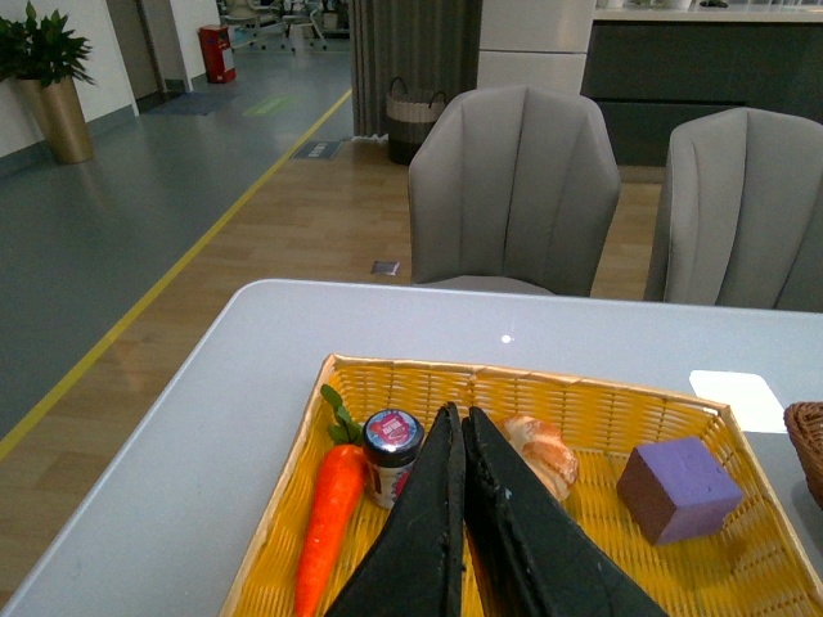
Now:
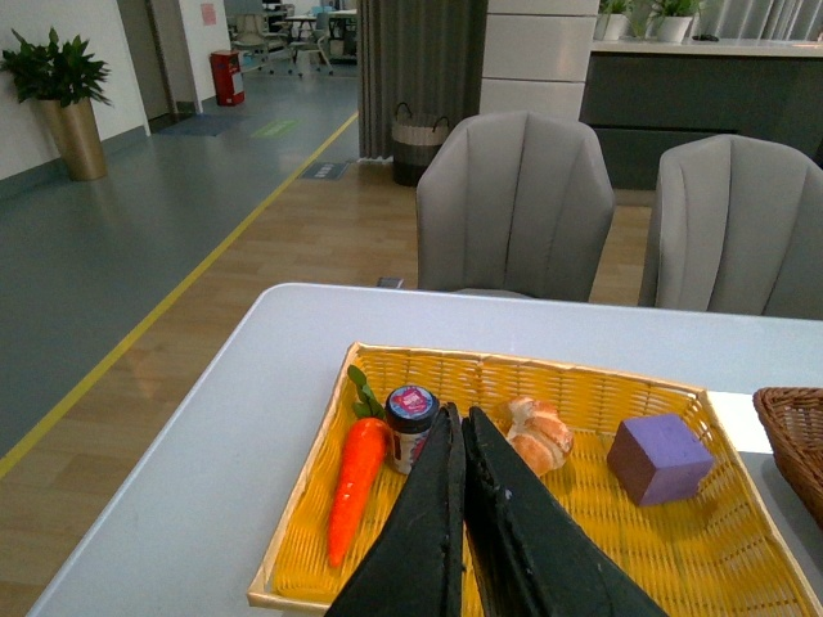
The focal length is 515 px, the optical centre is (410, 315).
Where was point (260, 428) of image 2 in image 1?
[227, 451]
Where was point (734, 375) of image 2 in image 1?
[759, 382]
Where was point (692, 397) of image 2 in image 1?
[713, 414]
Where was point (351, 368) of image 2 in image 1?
[325, 387]
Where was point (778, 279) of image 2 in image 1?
[797, 266]
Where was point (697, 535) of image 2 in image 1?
[723, 581]
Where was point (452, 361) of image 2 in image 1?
[440, 375]
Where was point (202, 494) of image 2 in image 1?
[157, 533]
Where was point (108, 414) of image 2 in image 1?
[94, 410]
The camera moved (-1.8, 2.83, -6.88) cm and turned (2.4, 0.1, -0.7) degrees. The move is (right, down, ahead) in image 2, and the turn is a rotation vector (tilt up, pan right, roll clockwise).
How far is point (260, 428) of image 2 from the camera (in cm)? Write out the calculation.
In image 1: (227, 451)
Lens distortion: small
With the camera's turn undone = (227, 451) rotated by (-2.4, -0.1, 0.7) degrees = (222, 472)
Shift in y = 472 - 428 = 44 px
Pixels from centre = 472 - 315 = 157 px
Depth = (focal length * move down - pixels from centre * move ahead) / shift = (515 * 2.83 - 157 * (-6.88)) / 44 = (1457.45 - (-1080.16)) / 44 = 2537.61 / 44 = 57.7 cm
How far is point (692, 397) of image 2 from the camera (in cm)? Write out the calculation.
In image 1: (713, 414)
Lens distortion: small
With the camera's turn undone = (713, 414) rotated by (-2.4, -0.1, 0.7) degrees = (713, 440)
Shift in y = 440 - 397 = 43 px
Pixels from centre = 440 - 315 = 125 px
Depth = (focal length * move down - pixels from centre * move ahead) / shift = (515 * 2.83 - 125 * (-6.88)) / 43 = (1457.45 - (-860)) / 43 = 2317.45 / 43 = 53.9 cm
